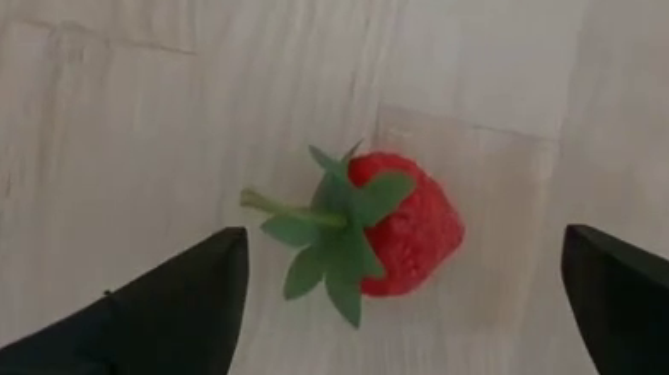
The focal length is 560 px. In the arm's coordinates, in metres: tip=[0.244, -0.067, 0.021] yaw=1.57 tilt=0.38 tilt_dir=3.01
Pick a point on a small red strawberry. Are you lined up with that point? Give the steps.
Small red strawberry: pixel (376, 230)
Spot straight below the gripper: (400, 245)
Offset right in the image ≈ -0.005 m
Offset up in the image ≈ 0.003 m
Image right, in the arm's axes = (cos(yaw), sin(yaw)) = (cos(1.57), sin(1.57)) = (0.001, 1.000)
Image up, in the arm's axes = (-sin(yaw), cos(yaw)) = (-1.000, 0.001)
Move = offset right × image right + offset up × image up = -0.005 × (0.001, 1.000) + 0.003 × (-1.000, 0.001) = (-0.003, -0.005) m
Goal = tip + move = (0.244, -0.067) + (-0.003, -0.005) = (0.241, -0.072) m
Length of the move = √((-0.003)² + (-0.005)²) = 0.006 m
Lined up (within 0.02 m)? 0.006 < 0.02, so yes
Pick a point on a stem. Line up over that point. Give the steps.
Stem: pixel (255, 200)
Spot straight below the gripper: (400, 245)
Offset right in the image ≈ -0.032 m
Offset up in the image ≈ 0.008 m
Image right, in the arm's axes = (cos(yaw), sin(yaw)) = (cos(1.57), sin(1.57)) = (0.001, 1.000)
Image up, in the arm's axes = (-sin(yaw), cos(yaw)) = (-1.000, 0.001)
Move = offset right × image right + offset up × image up = -0.032 × (0.001, 1.000) + 0.008 × (-1.000, 0.001) = (-0.008, -0.032) m
Goal = tip + move = (0.244, -0.067) + (-0.008, -0.032) = (0.236, -0.099) m
Length of the move = √((-0.008)² + (-0.032)²) = 0.033 m
Lined up before the move (within 0.02 m)? 0.033 ≥ 0.02, so no
